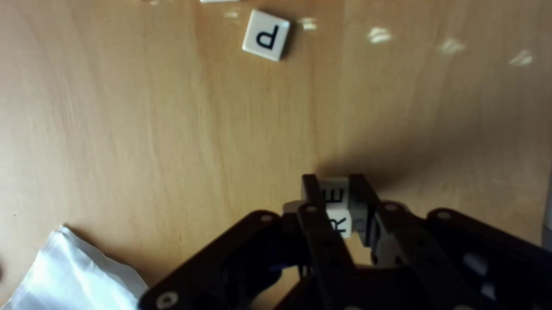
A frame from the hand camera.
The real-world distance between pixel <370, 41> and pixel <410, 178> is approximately 77 millimeters.
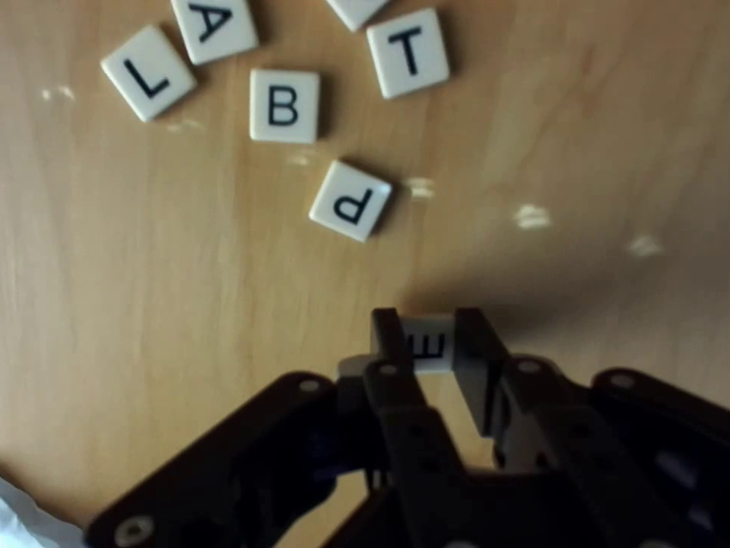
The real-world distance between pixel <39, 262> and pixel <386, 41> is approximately 121 millimeters.
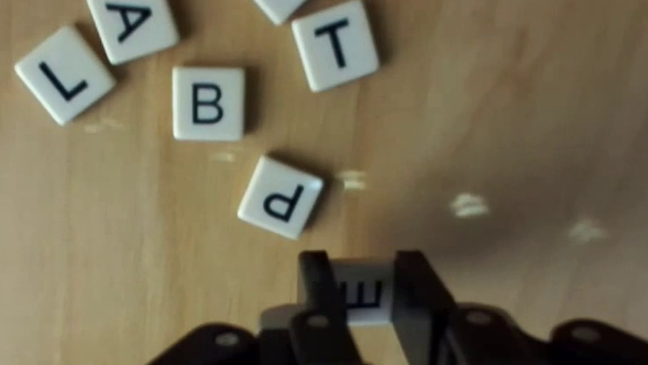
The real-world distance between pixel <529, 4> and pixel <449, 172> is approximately 48 millimeters.
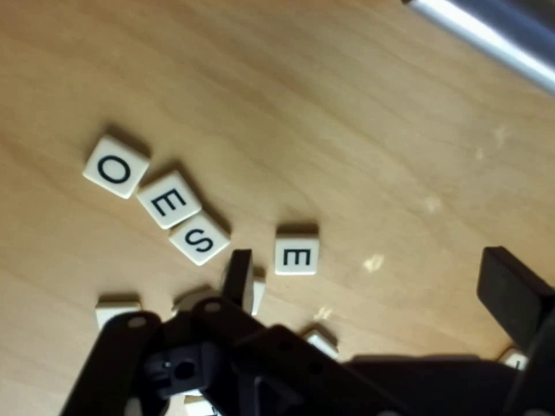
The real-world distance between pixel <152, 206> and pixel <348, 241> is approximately 81 millimeters.
